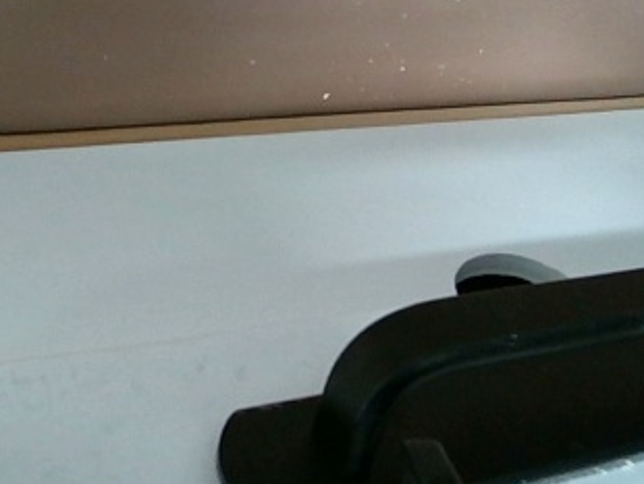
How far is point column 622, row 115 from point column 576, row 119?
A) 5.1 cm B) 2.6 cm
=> B
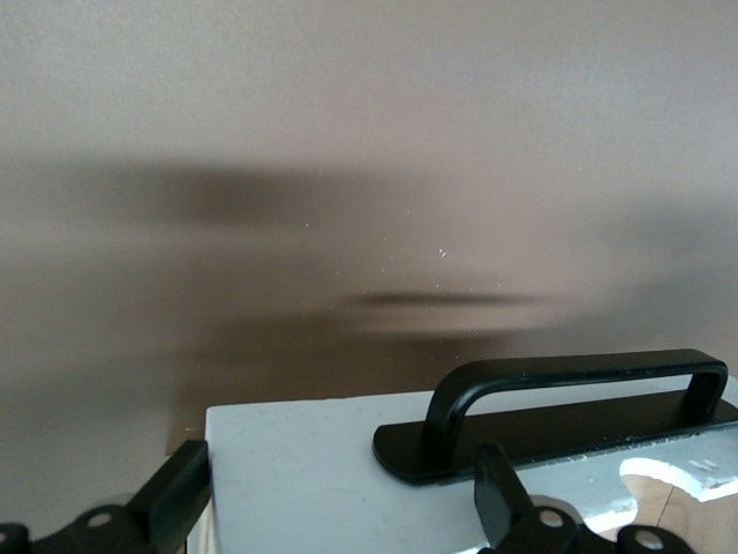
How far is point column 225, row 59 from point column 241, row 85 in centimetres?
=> 1.4 cm.
